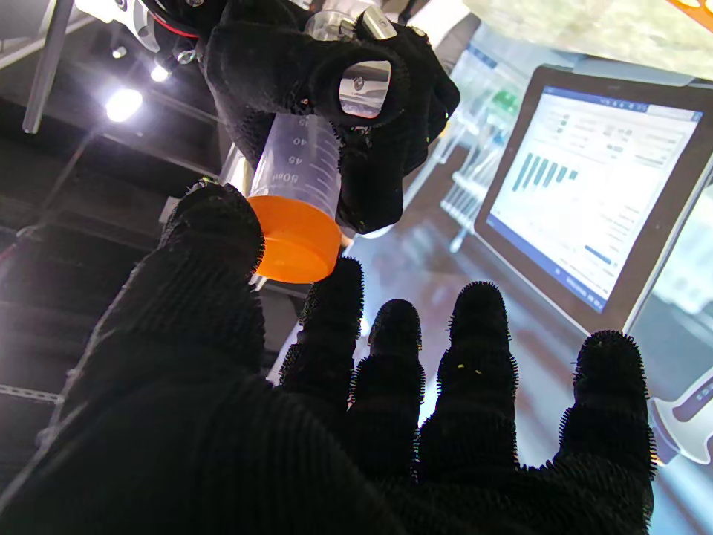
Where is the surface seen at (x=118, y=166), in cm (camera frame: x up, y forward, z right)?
(110.4, 444.8, -259.2)

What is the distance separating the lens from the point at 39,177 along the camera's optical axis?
4.076 m

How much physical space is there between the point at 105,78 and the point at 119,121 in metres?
0.453

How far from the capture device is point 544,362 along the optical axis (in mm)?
633

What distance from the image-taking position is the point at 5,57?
3902 mm

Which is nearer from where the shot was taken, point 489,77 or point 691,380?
point 691,380

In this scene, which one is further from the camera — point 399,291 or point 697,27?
point 399,291

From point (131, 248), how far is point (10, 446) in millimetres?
2201

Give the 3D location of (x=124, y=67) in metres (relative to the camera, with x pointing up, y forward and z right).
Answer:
(2.107, 4.287, -2.446)

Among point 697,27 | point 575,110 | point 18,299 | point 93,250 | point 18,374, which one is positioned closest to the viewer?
point 697,27

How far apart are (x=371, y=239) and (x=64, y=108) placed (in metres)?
4.611

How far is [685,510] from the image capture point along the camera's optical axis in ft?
1.465

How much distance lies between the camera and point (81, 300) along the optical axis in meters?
3.499

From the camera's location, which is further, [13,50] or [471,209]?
[13,50]

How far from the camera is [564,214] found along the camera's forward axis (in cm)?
68.0

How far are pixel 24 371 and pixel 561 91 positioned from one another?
10.825 ft

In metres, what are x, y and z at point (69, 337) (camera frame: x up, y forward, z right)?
(-0.535, 3.119, -2.189)

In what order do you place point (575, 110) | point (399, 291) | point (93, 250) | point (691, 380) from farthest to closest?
point (93, 250) → point (399, 291) → point (575, 110) → point (691, 380)

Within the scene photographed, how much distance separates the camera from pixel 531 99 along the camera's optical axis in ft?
2.651

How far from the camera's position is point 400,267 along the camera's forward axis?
1011 millimetres

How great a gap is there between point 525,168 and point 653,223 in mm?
271

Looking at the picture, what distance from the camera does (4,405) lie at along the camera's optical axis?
2318mm
